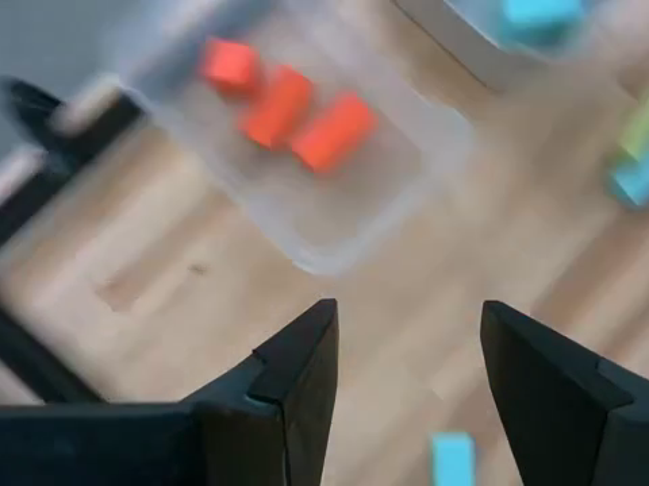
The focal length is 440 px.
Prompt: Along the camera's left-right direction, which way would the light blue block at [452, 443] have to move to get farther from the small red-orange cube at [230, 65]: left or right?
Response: right

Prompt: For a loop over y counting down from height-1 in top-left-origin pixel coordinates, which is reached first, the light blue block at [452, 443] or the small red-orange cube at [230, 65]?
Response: the light blue block

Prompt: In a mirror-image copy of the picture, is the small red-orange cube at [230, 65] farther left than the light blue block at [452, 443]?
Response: no

